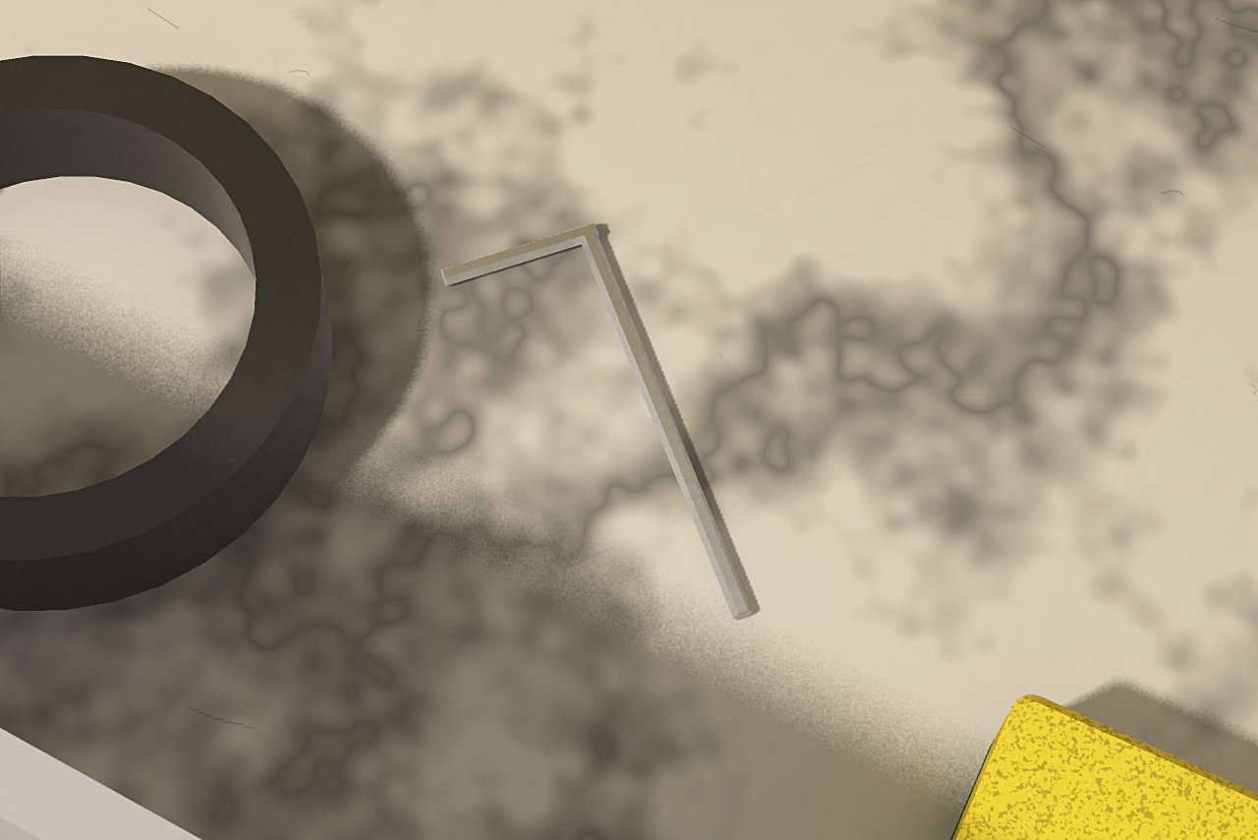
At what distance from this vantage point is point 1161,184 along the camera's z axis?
46.5cm

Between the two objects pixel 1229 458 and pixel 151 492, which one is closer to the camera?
pixel 151 492

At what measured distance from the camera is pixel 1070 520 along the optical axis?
43.5 cm

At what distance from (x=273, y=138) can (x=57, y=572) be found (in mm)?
101

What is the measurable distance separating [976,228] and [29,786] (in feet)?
0.770

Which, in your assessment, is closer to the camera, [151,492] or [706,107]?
[151,492]

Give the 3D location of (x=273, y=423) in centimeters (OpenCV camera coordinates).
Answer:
(-6.0, 0.1, 41.2)

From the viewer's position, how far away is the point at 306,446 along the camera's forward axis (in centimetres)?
43.5

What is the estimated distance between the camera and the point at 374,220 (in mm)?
457

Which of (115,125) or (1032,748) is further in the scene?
(115,125)

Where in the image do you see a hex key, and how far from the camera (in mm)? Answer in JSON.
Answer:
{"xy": [643, 380], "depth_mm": 441}

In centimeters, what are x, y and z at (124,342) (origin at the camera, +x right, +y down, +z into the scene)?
(-9.3, -1.4, 44.5)

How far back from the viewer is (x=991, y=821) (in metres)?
0.385

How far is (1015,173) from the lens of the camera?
0.465 m

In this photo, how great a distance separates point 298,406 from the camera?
1.378 ft

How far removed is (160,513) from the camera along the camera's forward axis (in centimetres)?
40.5

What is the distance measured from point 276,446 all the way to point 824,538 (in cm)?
9.8

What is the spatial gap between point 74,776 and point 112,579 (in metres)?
0.131
